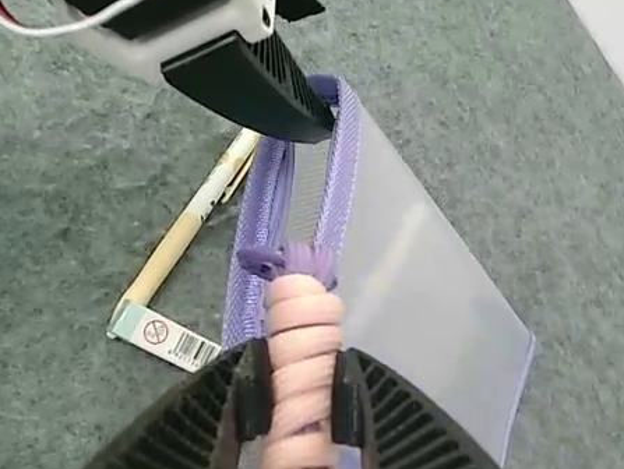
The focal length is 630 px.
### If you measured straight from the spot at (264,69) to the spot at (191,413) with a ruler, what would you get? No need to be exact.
roughly 95 mm

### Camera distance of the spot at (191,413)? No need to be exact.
roughly 103 mm

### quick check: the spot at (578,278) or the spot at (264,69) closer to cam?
the spot at (264,69)

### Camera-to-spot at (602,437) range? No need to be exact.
roughly 370 mm

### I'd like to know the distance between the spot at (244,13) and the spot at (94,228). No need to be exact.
roughly 174 mm

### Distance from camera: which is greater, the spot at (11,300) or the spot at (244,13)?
the spot at (11,300)

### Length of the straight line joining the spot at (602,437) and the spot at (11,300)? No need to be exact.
roughly 331 mm

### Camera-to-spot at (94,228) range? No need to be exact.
roughly 294 mm

